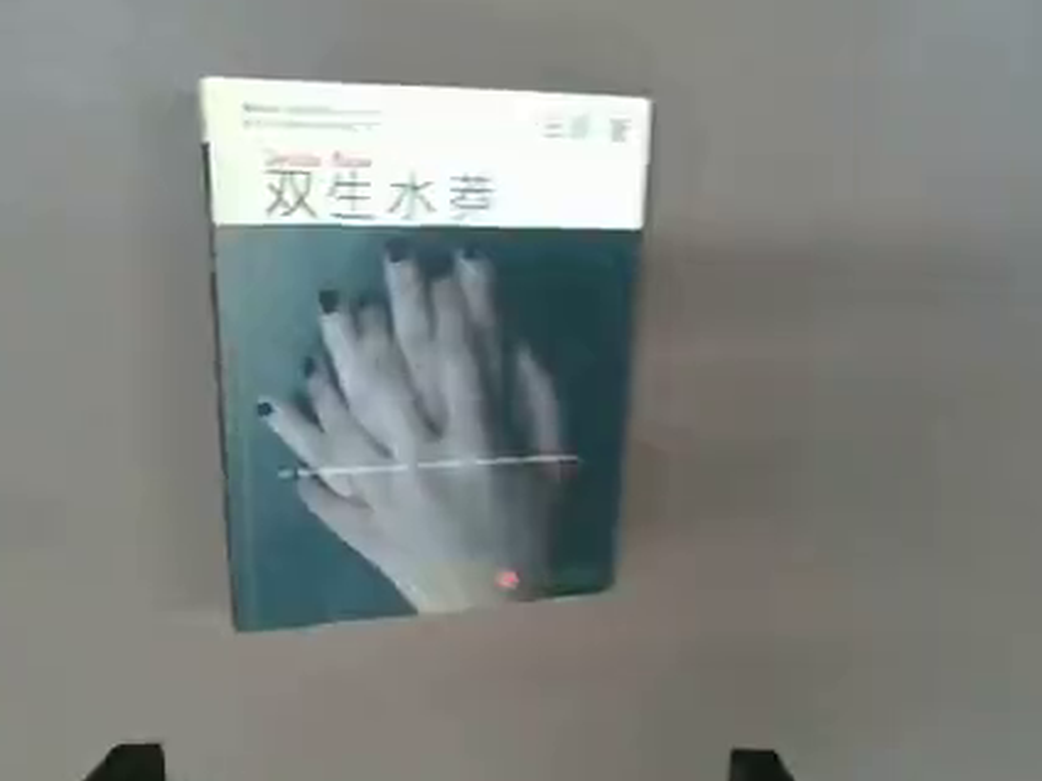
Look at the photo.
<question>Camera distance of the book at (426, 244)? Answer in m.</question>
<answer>Looks like 0.363 m.</answer>
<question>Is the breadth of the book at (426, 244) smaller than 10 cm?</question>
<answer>no</answer>
